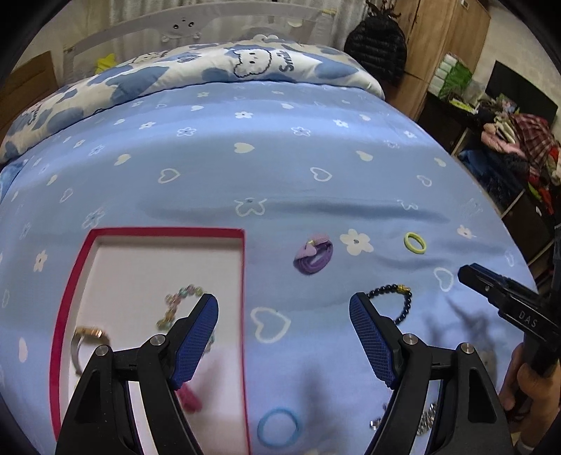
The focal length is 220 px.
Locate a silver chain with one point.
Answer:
[426, 418]

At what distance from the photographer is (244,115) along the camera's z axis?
0.447m

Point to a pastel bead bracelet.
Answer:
(175,306)

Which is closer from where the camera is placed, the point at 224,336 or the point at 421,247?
the point at 224,336

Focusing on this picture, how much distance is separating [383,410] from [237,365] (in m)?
0.147

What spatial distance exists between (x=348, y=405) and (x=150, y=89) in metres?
0.977

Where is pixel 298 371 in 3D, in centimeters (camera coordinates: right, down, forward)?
(1.3, 11.7, 16.7)

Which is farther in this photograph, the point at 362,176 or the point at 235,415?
the point at 362,176

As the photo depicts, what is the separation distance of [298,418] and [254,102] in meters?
0.664

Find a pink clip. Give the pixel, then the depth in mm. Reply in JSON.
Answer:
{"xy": [189, 399], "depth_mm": 134}

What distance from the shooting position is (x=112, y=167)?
302mm

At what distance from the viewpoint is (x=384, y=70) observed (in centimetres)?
131.2

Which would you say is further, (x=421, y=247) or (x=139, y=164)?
(x=139, y=164)

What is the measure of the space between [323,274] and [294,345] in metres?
0.085

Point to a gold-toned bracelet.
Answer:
(88,336)

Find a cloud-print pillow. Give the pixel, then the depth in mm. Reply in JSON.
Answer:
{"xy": [224, 67], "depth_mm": 604}

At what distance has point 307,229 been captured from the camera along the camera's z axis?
26.6 cm

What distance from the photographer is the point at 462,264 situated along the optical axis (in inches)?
10.06

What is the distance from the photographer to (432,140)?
21.01 inches

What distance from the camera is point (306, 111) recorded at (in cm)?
51.3

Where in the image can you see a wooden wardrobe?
[445, 46]

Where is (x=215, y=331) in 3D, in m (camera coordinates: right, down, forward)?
(-0.063, 0.085, 0.179)

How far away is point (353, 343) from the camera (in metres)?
0.187
